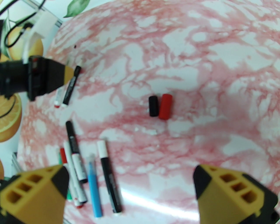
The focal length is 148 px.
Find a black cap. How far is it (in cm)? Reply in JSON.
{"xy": [153, 107], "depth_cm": 22.3}
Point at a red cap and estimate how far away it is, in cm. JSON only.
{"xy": [165, 107], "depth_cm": 21.3}
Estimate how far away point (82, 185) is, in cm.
25.3
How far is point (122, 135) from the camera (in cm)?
24.8
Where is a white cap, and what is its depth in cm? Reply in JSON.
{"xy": [102, 149], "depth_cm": 24.4}
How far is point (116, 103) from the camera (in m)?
0.273
